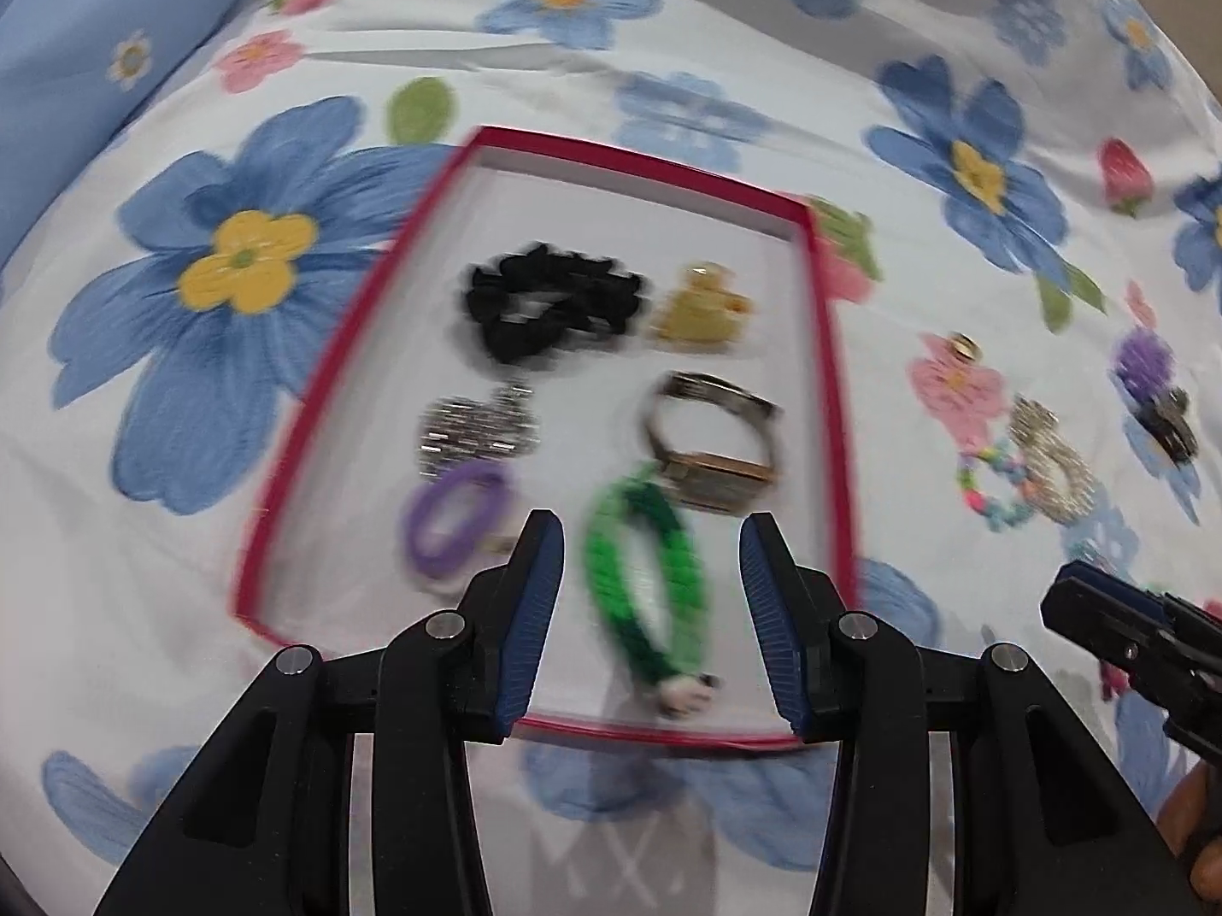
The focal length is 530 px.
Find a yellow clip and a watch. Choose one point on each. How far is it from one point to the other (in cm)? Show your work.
Yellow clip: at (701, 315), depth ~ 24.2 cm
Watch: at (706, 481), depth ~ 19.8 cm
Offset in the image plane ~ 6.9 cm
Depth offset = 24.2 - 19.8 = 4.4 cm
Total distance = sqrt(offset in the image plane**2 + depth offset**2) = sqrt(6.9**2 + 4.4**2) = 8.2 cm
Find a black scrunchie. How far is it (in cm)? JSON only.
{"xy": [596, 300], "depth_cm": 23.1}
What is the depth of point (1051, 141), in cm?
42.9
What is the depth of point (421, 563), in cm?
15.8
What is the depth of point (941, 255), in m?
0.340
